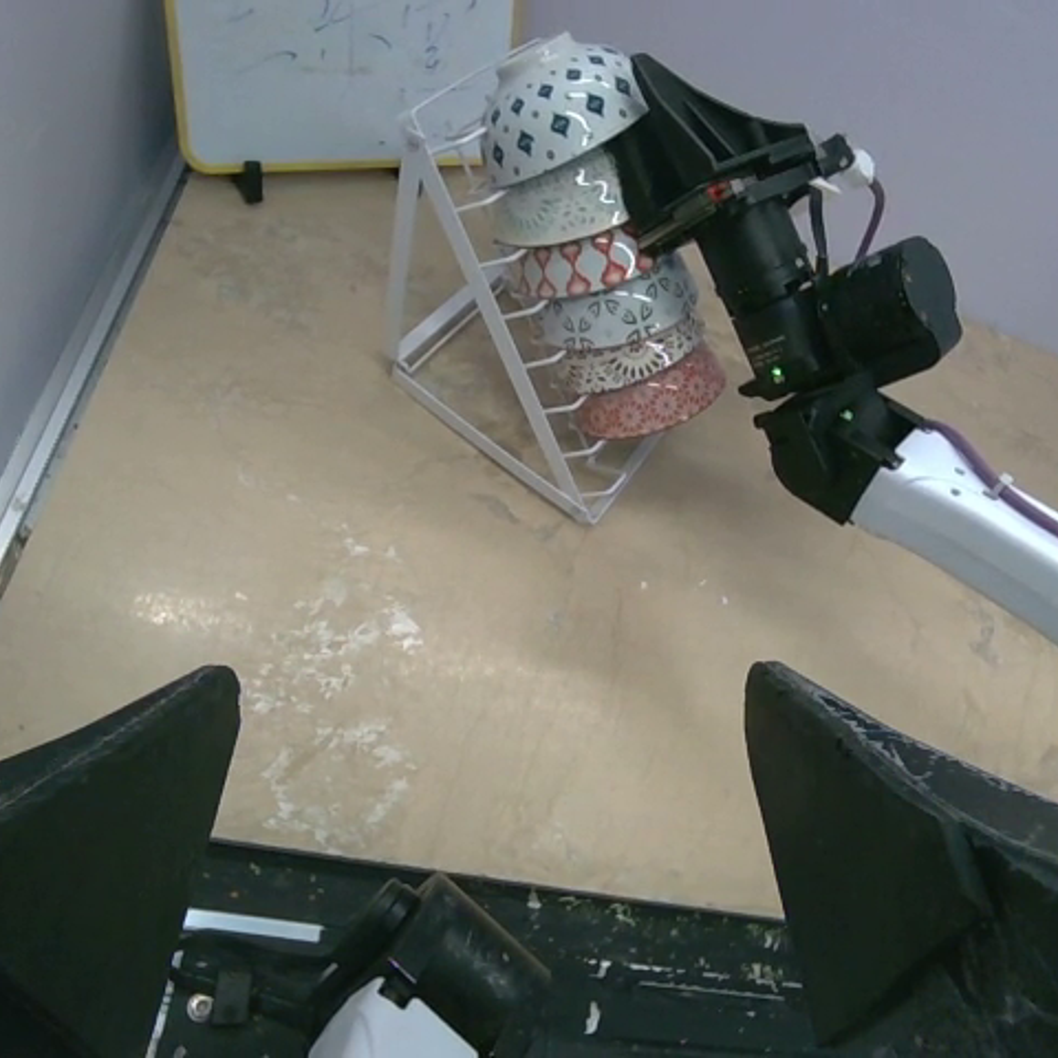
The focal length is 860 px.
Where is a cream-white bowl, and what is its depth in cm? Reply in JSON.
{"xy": [567, 98], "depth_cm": 49.0}
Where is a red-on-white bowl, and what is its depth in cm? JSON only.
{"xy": [662, 402], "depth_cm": 58.8}
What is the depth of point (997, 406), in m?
0.963
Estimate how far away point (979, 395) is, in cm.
95.9
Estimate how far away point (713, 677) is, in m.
0.642
